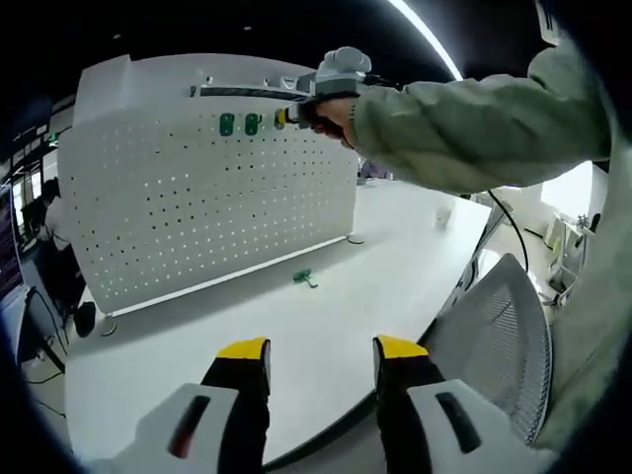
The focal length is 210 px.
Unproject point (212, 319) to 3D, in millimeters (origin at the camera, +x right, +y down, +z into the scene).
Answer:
(-185, 135, 310)

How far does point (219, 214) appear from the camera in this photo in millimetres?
363

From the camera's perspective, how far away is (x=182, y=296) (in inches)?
13.75

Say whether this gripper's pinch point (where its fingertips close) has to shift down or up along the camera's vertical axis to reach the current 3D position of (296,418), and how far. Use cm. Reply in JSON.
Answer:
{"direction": "down", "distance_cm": 15.5}

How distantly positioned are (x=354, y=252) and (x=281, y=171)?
0.932ft

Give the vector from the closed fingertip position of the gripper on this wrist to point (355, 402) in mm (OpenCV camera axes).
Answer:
(46, 147, 74)

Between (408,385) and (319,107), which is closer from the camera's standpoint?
(408,385)

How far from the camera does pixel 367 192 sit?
133.1cm

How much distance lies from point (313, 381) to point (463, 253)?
1.992 ft

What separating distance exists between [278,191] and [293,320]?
0.867 feet

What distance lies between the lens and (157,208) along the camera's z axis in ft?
0.904

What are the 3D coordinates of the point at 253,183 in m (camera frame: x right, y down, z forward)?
(-0.130, -0.114, 0.386)

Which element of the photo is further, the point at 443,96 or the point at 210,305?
the point at 210,305

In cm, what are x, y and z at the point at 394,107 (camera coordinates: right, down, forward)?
(7.4, -13.2, 16.5)

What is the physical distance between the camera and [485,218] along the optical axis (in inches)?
39.15

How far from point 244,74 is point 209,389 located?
3318 millimetres

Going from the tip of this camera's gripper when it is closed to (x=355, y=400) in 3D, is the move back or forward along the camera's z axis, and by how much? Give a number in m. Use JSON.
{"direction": "forward", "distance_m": 0.077}

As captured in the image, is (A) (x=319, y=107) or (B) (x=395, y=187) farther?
(B) (x=395, y=187)

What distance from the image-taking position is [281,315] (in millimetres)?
340

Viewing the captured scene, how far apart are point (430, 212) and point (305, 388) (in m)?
1.015

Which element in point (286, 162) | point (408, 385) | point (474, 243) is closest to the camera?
point (408, 385)

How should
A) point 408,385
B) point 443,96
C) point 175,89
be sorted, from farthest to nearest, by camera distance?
1. point 175,89
2. point 443,96
3. point 408,385

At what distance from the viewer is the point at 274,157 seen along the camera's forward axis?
39.5 cm

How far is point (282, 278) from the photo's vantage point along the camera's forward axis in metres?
0.436

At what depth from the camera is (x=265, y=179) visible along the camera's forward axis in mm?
401

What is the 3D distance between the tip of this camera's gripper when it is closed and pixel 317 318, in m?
0.228

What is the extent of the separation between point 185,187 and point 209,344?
263mm
